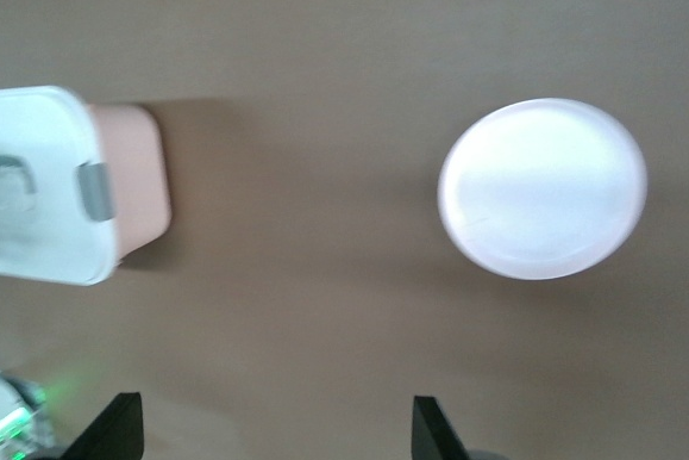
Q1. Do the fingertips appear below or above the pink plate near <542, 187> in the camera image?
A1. Below.

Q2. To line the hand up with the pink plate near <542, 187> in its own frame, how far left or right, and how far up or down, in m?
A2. Right 0.251m / up 0.077m.

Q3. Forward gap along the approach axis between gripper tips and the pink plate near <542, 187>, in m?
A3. 0.319m.

